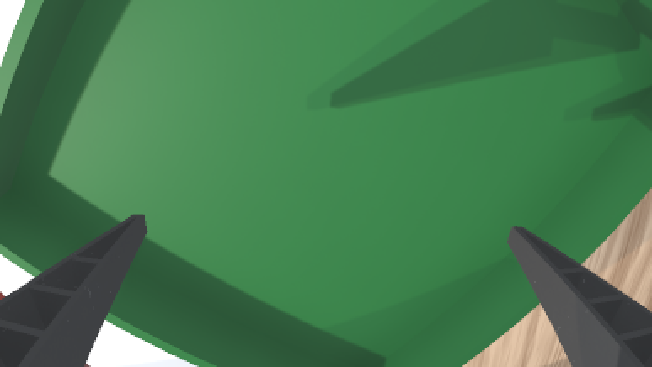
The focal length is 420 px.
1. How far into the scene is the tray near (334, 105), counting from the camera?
16.2 centimetres
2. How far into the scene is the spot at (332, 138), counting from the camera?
16.9 centimetres
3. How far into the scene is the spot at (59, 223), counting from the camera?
17.9 centimetres
